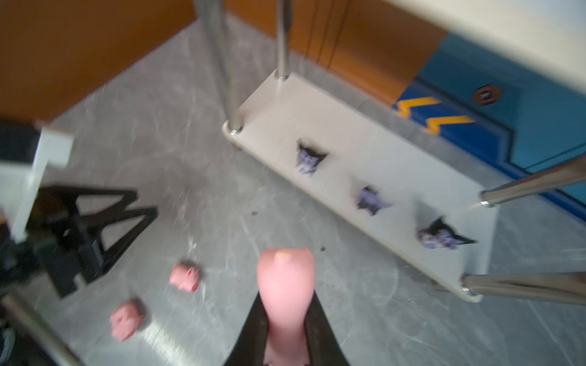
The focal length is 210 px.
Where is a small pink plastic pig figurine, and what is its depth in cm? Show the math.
Position in the image: (184, 278)
Endpoints: (170, 274), (198, 280)
Span in pixels = sqrt((198 - 170)^2 + (280 - 274)^2) = 29 px
Actual span: about 4.2 cm
Depth = focal length * actual span / span in pixels = 210 * 4.2 / 29 = 30.4 cm
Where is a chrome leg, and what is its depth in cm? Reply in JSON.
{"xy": [517, 188], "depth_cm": 32.8}
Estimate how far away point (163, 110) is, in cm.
46.7
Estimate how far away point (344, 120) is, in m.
0.419
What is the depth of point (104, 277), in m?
0.335
